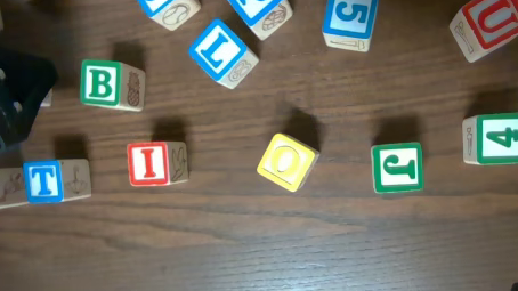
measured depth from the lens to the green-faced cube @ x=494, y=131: 222 millimeters
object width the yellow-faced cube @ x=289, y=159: 32 millimeters
